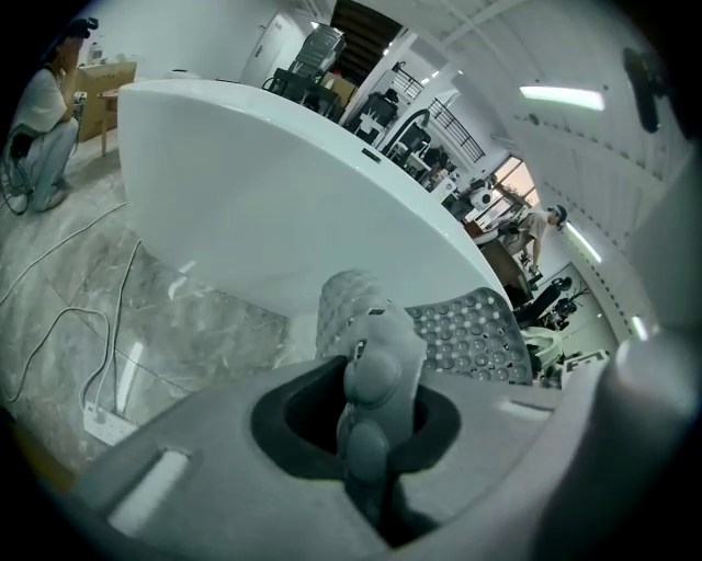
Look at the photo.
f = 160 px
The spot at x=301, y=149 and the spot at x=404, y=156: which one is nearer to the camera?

Out of the spot at x=301, y=149 and the spot at x=404, y=156, closest to the camera is the spot at x=301, y=149.

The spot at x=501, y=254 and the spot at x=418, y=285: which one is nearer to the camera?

Out of the spot at x=501, y=254 and the spot at x=418, y=285, closest to the camera is the spot at x=418, y=285.

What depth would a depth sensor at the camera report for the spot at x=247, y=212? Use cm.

The scene depth at the spot at x=247, y=212 is 27.9 centimeters.

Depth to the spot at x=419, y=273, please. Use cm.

The range from the camera to the spot at x=419, y=273 is 37.7 centimeters.

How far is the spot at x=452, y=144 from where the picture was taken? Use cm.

The spot at x=452, y=144 lies at roughly 553.4 centimeters from the camera.

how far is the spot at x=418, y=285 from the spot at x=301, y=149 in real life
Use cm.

From the spot at x=301, y=149 to the spot at x=418, y=285 it is 38.6 centimeters.

